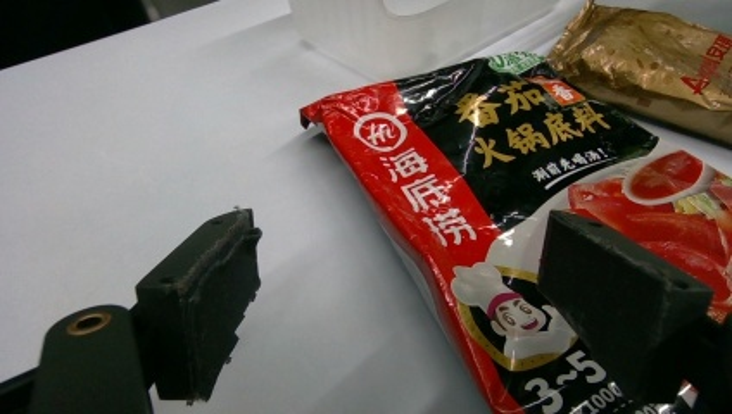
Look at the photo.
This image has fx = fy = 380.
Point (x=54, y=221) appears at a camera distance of 7.5 in.
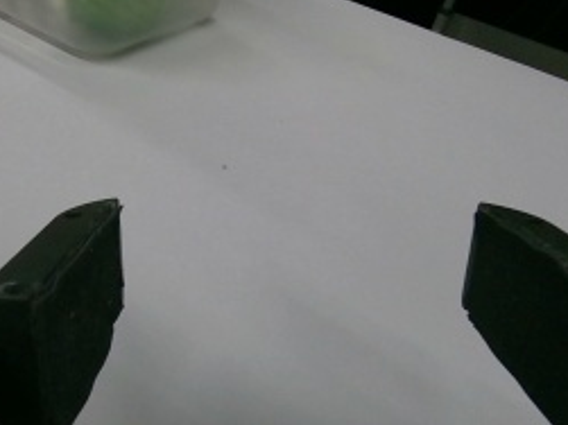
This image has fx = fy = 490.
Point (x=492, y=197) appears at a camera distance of 9.9 in.
